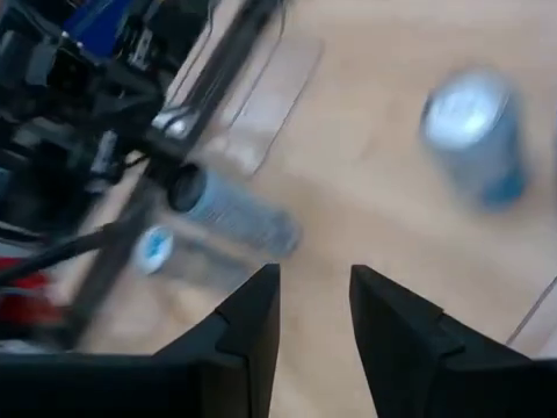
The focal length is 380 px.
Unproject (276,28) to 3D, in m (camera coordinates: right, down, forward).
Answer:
(-0.003, -0.303, 0.631)

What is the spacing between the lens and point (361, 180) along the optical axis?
1.387 feet

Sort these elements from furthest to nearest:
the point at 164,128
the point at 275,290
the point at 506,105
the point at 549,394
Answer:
the point at 164,128 → the point at 506,105 → the point at 275,290 → the point at 549,394

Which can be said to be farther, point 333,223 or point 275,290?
point 333,223

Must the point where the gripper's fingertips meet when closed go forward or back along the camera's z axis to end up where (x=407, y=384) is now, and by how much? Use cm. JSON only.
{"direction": "back", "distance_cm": 4.0}

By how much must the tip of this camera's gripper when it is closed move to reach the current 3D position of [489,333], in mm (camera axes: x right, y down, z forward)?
(159, 82, 191)

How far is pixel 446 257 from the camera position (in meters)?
0.34

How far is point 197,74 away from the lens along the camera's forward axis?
0.72 meters

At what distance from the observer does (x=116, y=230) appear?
24.83 inches

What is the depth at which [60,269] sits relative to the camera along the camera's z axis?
0.73 meters

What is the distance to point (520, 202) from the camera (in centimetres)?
32.1

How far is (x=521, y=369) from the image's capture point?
4.1 centimetres

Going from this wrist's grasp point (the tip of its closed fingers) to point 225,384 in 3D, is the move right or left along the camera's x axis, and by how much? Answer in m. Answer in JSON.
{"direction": "left", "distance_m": 0.017}

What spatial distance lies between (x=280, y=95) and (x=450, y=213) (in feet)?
1.03

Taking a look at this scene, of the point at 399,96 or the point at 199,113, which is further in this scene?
the point at 199,113

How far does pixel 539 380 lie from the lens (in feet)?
0.13

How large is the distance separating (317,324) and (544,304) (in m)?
0.20

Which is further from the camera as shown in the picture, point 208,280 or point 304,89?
point 304,89

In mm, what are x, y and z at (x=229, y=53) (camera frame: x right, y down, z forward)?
(-90, -283, 688)

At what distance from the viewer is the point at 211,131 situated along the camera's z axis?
62.9 centimetres

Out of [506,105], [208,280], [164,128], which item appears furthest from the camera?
[164,128]

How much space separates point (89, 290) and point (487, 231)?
62.3cm

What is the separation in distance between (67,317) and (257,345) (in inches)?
28.22

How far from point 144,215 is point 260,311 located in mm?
619

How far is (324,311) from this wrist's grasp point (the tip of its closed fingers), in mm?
298

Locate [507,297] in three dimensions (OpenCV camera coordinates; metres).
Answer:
(0.186, 0.072, 0.302)

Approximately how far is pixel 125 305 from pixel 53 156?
8.479 ft
